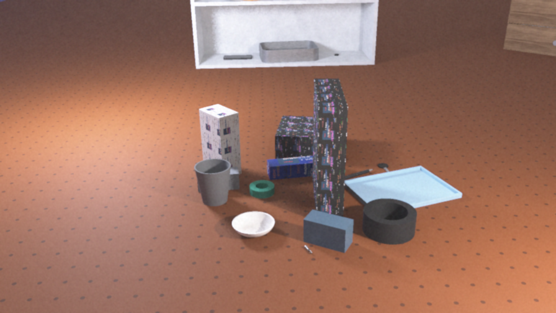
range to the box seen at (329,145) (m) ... 1.081
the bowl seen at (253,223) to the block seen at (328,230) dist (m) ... 0.187
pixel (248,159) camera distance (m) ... 1.471
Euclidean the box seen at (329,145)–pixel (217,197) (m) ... 0.310
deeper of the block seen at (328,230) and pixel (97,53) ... pixel (97,53)
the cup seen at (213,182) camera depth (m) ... 1.189
